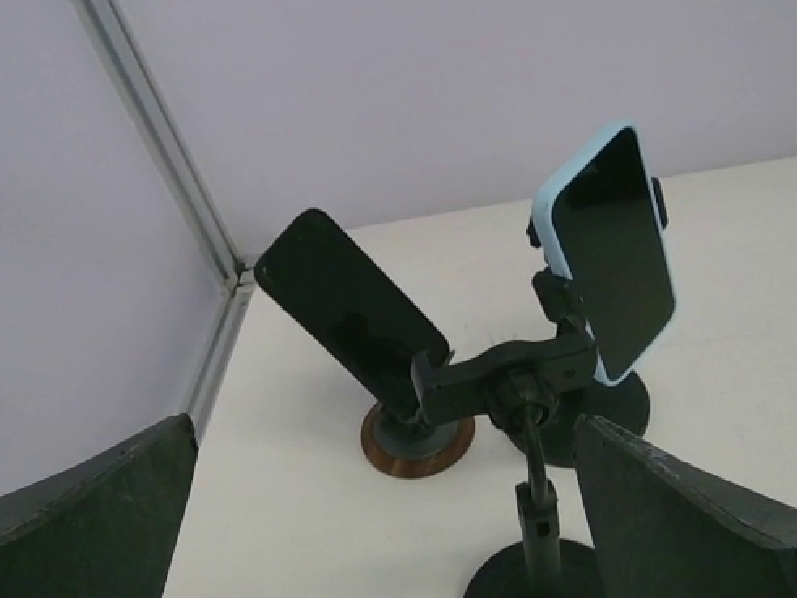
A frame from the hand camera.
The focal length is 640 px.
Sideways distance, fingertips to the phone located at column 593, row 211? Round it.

right by 4 inches

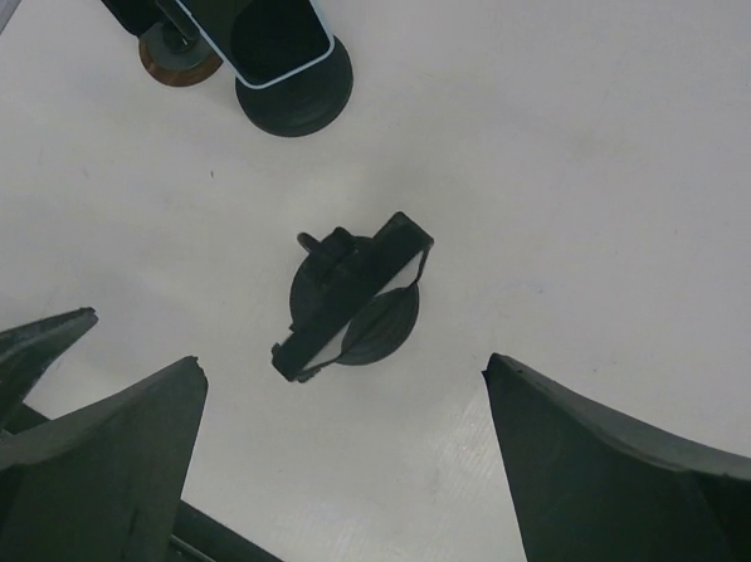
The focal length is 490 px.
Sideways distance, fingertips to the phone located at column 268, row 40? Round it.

left by 2 inches

